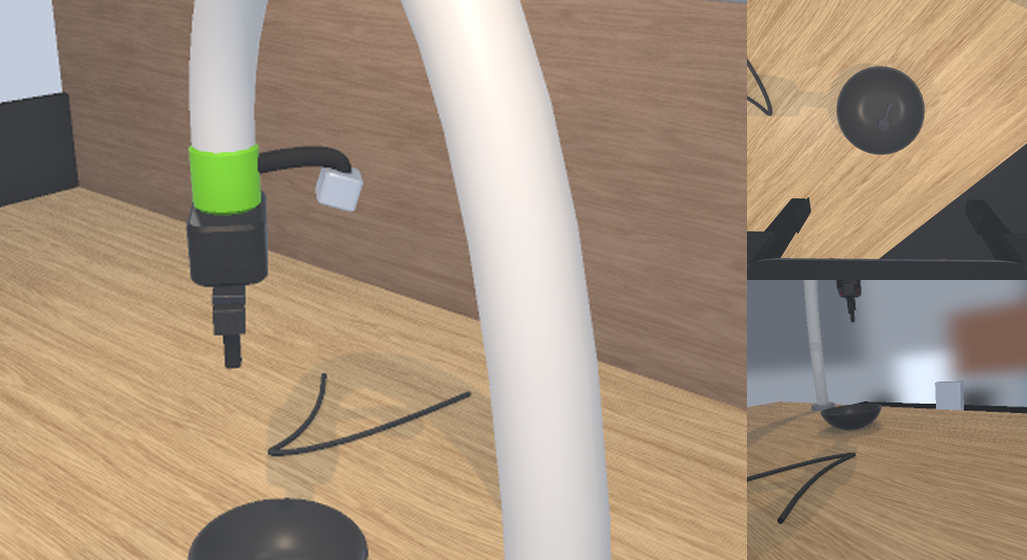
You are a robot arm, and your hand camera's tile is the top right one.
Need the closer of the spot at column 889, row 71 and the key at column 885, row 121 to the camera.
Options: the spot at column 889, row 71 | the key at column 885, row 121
the spot at column 889, row 71
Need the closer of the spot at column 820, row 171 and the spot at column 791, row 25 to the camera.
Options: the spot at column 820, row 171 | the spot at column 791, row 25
the spot at column 791, row 25
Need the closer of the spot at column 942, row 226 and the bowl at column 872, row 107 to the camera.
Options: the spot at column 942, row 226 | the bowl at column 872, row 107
the bowl at column 872, row 107
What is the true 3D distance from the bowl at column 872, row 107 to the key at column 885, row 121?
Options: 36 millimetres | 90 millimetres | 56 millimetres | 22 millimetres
36 millimetres
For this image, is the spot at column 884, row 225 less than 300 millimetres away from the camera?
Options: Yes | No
No
